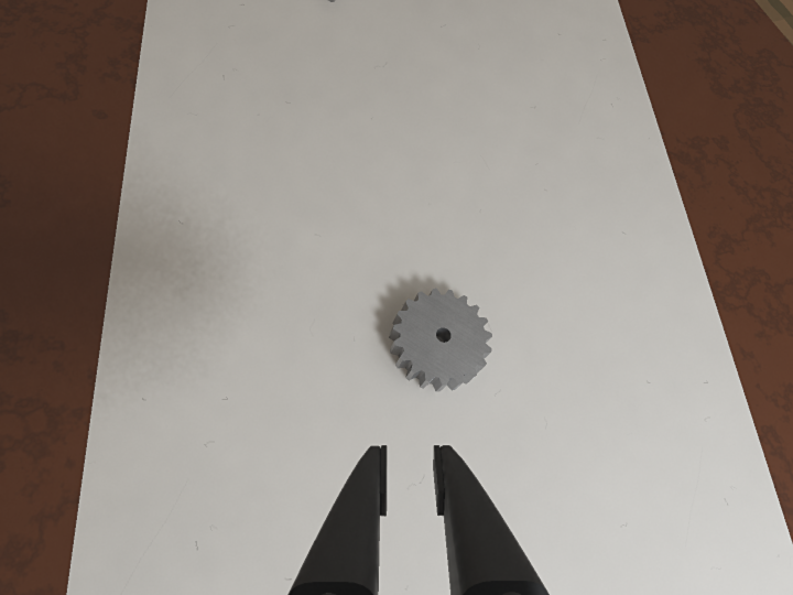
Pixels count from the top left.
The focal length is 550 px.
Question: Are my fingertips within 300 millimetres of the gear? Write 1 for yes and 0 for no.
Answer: 1

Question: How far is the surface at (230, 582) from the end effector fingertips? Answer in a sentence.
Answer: The surface at (230, 582) is located 128 millimetres from the end effector's fingertips.

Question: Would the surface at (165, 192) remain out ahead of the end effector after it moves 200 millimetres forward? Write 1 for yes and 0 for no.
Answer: 0

